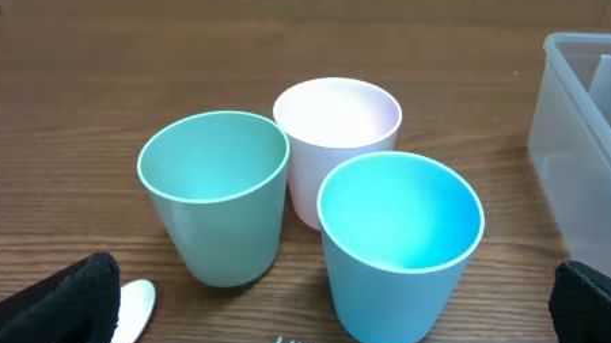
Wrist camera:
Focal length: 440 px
- L/R offset from the gripper to the container located at x=607, y=76: Right 20.6 centimetres
- the teal cup located at x=212, y=160 lateral offset from jaws: Left 7.9 centimetres
- the white spoon left/right from fingers: Left 11.4 centimetres
- forward gap from fingertips along the gripper's pointing direction to the white spoon: 10.9 centimetres
